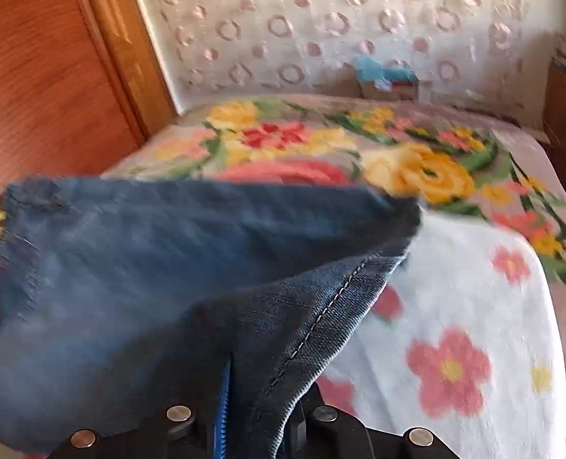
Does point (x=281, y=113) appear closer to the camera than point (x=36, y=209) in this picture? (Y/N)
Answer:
N
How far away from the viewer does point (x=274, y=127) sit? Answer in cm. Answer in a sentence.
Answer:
The distance from the camera to point (x=274, y=127) is 102.9 centimetres.
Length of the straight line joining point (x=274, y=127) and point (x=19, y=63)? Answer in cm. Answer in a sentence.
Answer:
The distance separating point (x=274, y=127) and point (x=19, y=63) is roughly 87.3 centimetres.
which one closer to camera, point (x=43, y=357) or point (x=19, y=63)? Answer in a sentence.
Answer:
Between point (x=43, y=357) and point (x=19, y=63), the one that comes first in depth is point (x=43, y=357).
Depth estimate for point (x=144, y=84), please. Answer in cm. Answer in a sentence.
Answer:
Point (x=144, y=84) has a depth from the camera of 181.5 centimetres.
